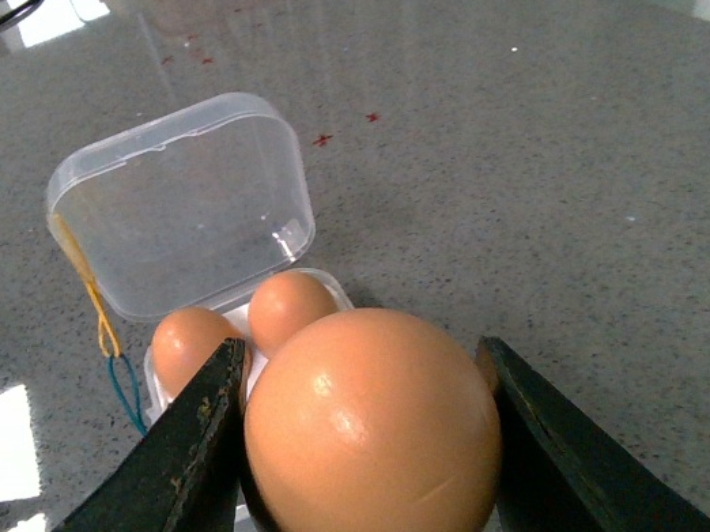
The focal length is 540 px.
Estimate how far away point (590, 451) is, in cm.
7.0
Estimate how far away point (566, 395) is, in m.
0.24
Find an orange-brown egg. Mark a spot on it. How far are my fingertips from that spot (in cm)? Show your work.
Where the fingertips would meet: at (348, 356), depth ≈ 10.0 cm
Orange-brown egg: at (373, 433), depth ≈ 6.9 cm
Ahead = object depth - fingertip depth = 6.9 - 10.0 = -3.1 cm
Right of the fingertips ≈ 0.1 cm
Down from the fingertips ≈ 0.3 cm
Distance = √(ahead² + right² + down²) = √((-3.1)² + 0.1² + 0.3²) = 3.1 cm
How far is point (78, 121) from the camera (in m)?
0.52
